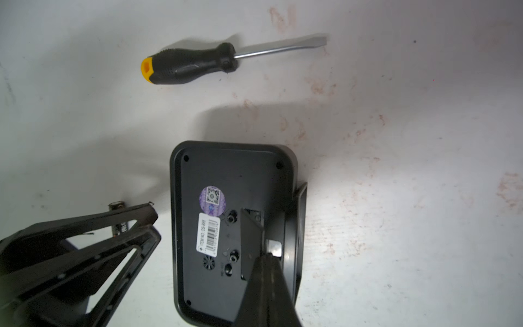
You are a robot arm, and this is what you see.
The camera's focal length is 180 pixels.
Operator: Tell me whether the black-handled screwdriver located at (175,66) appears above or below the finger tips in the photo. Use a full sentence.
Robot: The black-handled screwdriver located at (175,66) appears above the finger tips in the photo.
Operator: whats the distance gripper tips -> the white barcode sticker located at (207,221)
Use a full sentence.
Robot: From the fingertips, the distance to the white barcode sticker located at (207,221) comes to 6.8 cm.
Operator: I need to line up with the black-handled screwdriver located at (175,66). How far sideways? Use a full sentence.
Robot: The side-to-side move that centers the gripper on the black-handled screwdriver located at (175,66) is 7.5 cm left.
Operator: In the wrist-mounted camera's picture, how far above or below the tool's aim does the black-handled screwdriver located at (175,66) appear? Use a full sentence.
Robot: In the end effector's frame, the black-handled screwdriver located at (175,66)'s up/down displacement from the approach line is 8.7 cm up.
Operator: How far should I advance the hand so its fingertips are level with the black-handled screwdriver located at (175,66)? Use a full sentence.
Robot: Moving straight along its axis, the tool tip reaches the level of the black-handled screwdriver located at (175,66) after 10.7 cm.
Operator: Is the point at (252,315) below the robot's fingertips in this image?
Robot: Yes.
